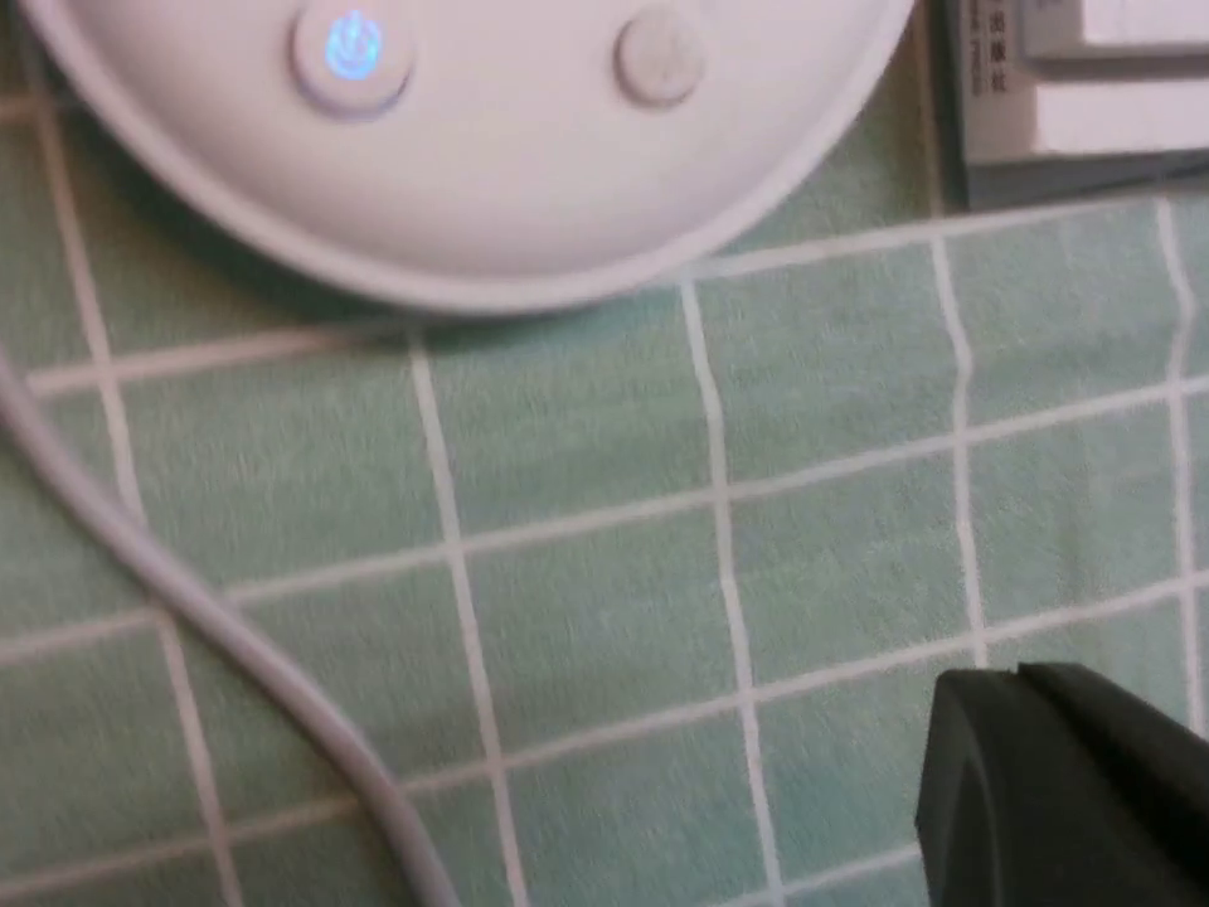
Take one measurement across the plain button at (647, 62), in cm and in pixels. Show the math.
Actual span ≈ 1.3 cm
Endpoints: (618, 75), (698, 42)
Apparent span = √((698 - 618)² + (75 - 42)²) = 87 px
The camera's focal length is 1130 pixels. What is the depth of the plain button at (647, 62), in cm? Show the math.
Depth = focal length · actual span / apparent span = 1130 · 1.3 / 87 = 16.9 cm
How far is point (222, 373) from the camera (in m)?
0.188
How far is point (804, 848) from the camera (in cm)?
23.2
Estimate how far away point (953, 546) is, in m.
0.228
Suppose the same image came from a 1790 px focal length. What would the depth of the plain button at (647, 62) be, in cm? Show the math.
Depth = focal length · actual span / apparent span = 1790 · 1.3 / 87 = 26.7 cm
